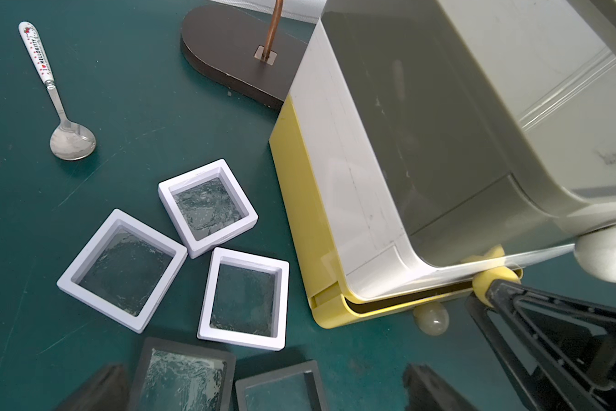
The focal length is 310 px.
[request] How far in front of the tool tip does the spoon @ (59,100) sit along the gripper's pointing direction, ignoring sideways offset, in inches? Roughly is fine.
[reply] 10 inches.
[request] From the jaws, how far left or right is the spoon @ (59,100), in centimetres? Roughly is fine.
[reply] Left 20 centimetres.
